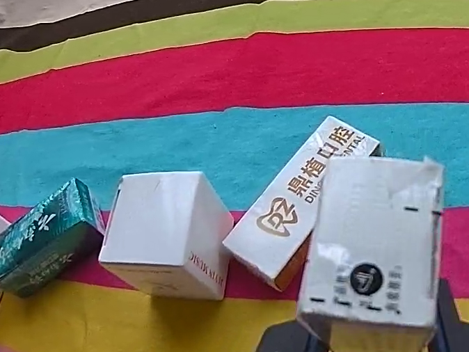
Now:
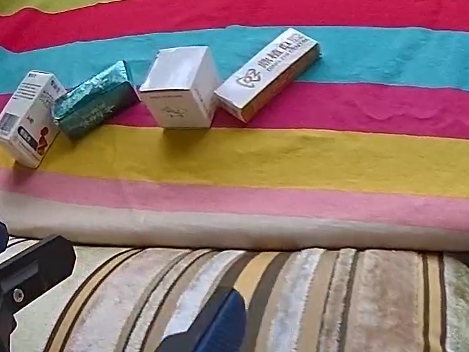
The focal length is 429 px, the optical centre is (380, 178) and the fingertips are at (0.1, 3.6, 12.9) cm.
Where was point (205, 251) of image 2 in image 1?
out of view
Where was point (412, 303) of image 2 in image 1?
out of view
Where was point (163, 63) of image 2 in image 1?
[133, 201]
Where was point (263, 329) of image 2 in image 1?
out of view
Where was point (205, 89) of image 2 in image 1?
[207, 245]
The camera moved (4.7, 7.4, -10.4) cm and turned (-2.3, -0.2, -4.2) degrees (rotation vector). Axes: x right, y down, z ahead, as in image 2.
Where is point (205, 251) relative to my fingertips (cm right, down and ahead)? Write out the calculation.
In image 1: out of view, so can't triangulate
Estimated depth ~ 22.0 cm
Right of the camera ~ -9.6 cm
Down from the camera ~ 4.0 cm
Offset = (right, down, depth) - fingertips = (-9.6, 4.0, 22.0) - (0.1, 3.6, 12.9) = (-9.7, 0.4, 9.1) cm
Between the fingers? no
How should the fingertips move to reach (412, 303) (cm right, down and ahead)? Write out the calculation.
In image 1: out of view, so can't triangulate
Estimated depth ~ 18.5 cm
Right of the camera ~ 1.4 cm
Down from the camera ~ 5.6 cm
Offset = (right, down, depth) - fingertips = (1.4, 5.6, 18.5) - (0.1, 3.6, 12.9) = (1.3, 2.0, 5.6) cm
Between the fingers? no
